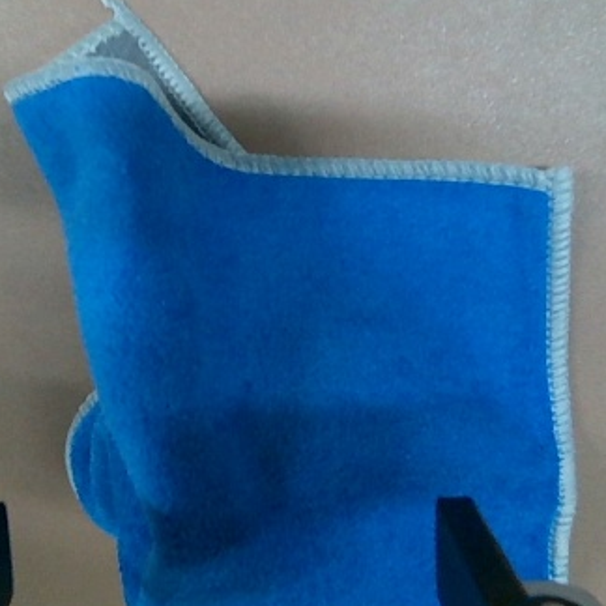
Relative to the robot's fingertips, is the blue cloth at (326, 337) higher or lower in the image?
higher
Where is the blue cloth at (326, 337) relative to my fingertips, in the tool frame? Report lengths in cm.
right by 2.6 cm, up by 2.8 cm, forward by 4.8 cm
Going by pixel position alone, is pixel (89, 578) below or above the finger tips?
below
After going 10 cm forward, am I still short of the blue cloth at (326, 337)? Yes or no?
no
